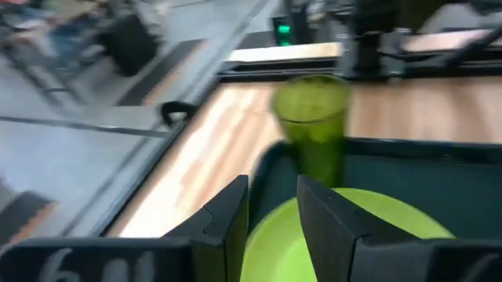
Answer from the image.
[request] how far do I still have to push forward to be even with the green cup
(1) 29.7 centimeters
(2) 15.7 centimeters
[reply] (2) 15.7 centimeters
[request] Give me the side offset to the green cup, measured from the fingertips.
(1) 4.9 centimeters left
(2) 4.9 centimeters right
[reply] (2) 4.9 centimeters right
